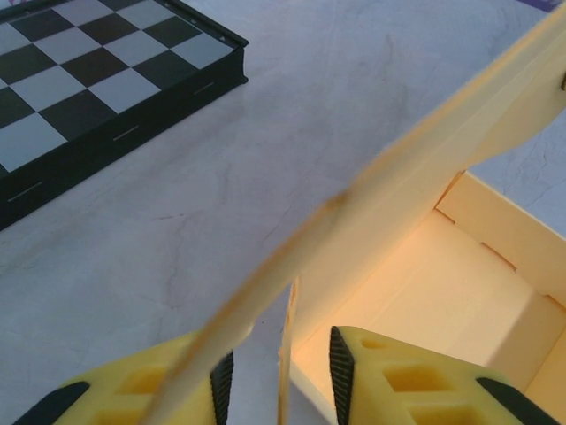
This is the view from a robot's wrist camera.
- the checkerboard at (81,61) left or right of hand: left
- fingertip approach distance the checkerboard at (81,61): 24.2 cm
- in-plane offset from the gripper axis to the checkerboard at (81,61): left: 16.2 cm; up: 6.1 cm
